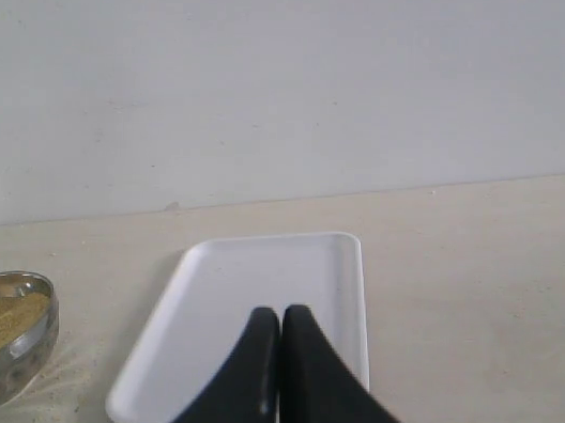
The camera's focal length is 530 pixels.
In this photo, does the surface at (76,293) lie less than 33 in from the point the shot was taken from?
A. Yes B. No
A.
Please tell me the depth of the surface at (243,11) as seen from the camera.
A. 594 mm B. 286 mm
A.
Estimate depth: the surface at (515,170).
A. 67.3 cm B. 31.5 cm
A.
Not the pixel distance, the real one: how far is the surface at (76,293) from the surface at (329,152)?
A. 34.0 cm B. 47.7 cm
A.
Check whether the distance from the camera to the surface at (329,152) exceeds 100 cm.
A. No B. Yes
A.
